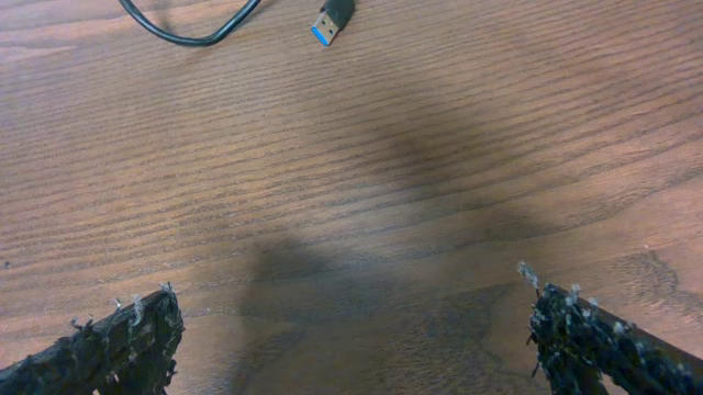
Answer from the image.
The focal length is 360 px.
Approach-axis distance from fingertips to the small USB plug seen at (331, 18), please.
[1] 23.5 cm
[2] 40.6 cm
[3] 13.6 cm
3
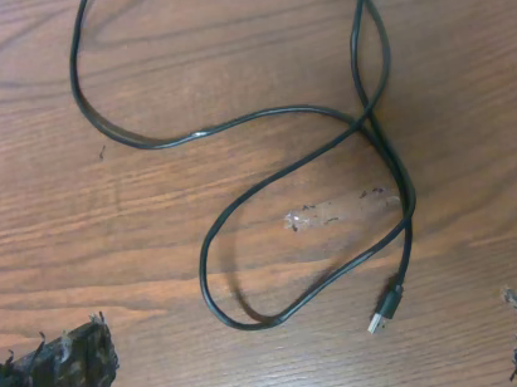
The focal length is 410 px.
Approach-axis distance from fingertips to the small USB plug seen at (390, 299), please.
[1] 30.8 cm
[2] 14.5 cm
2
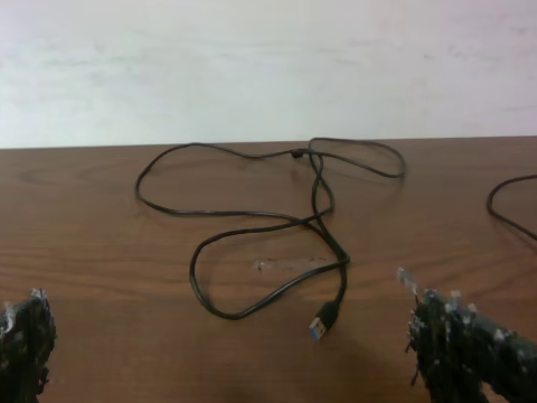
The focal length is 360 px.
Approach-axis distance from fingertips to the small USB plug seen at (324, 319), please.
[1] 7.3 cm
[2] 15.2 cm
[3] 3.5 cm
2
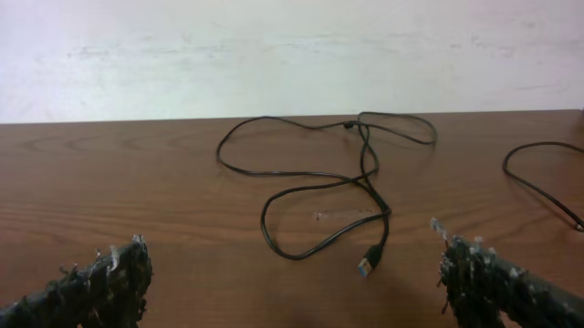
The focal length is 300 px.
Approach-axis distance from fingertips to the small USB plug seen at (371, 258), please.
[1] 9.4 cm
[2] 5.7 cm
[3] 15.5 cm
3
